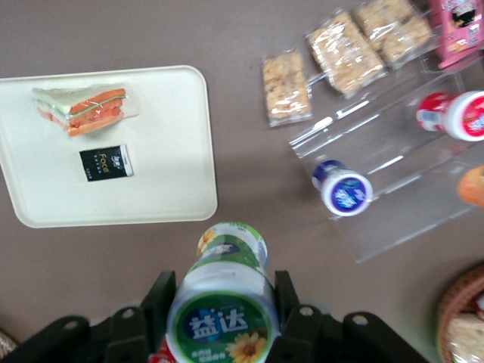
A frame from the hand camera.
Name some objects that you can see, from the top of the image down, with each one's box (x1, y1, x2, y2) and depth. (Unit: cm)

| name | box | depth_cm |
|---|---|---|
| pink snack package | [430, 0, 484, 69] | 38.5 |
| clear plastic tray | [290, 52, 484, 262] | 50.9 |
| white tray | [0, 66, 217, 228] | 50.5 |
| wrapped sandwich | [33, 85, 126, 136] | 41.6 |
| red white bottle | [416, 91, 484, 141] | 31.7 |
| small black box | [79, 145, 133, 182] | 48.8 |
| blue white bottle | [312, 160, 373, 216] | 34.4 |
| brown wicker basket | [437, 265, 484, 363] | 51.9 |

